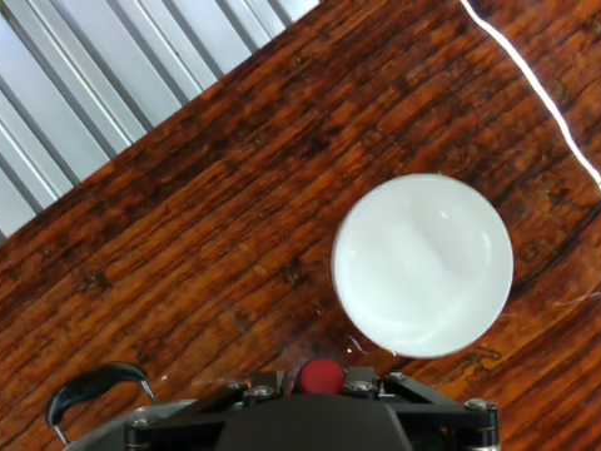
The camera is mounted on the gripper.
1. Is the separation between the spot at (98,425) and the camera under 40cm? Yes or no?
No
2. Is the separation between the spot at (105,414) and the camera under 68cm? Yes or no?
Yes
3. Is the separation between the spot at (19,147) and the camera under 26cm? Yes or no?
No
4. Is the separation between the spot at (202,113) and the camera under 70cm? Yes or no?
Yes
5. Is the separation between the spot at (517,99) and the camera under 40cm? Yes or no?
No
